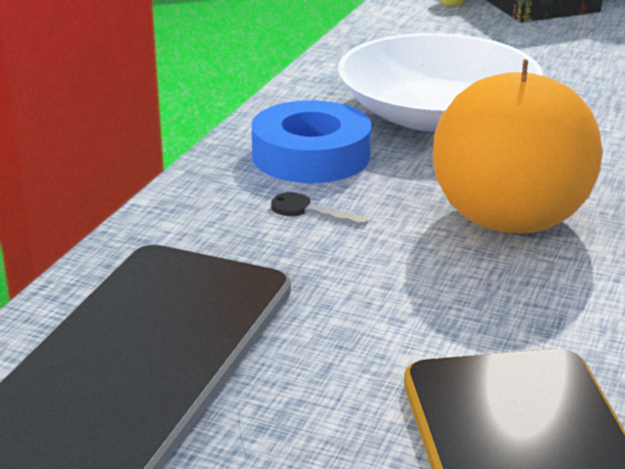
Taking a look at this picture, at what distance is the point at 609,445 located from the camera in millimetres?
409

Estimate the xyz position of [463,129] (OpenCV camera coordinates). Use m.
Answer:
(0.068, -0.047, 0.523)

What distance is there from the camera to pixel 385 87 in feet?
2.275

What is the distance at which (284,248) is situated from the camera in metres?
0.542

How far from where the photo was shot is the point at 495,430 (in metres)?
0.416

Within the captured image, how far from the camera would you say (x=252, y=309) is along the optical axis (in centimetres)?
48.3

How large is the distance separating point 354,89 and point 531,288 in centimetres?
17.9

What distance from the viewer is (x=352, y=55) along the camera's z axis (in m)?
0.684

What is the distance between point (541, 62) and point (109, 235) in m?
0.333

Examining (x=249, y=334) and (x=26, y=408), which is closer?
(x=26, y=408)

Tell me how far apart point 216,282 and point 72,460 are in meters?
0.122

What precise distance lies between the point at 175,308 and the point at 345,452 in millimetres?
107

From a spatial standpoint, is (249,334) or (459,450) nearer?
(459,450)

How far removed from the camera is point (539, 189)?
20.25 inches

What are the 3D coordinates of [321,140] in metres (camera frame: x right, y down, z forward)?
(0.005, -0.049, 0.601)

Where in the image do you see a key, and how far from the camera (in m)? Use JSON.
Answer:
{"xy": [304, 205], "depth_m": 0.572}

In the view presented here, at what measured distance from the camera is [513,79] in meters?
0.532

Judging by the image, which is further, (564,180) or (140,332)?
(564,180)
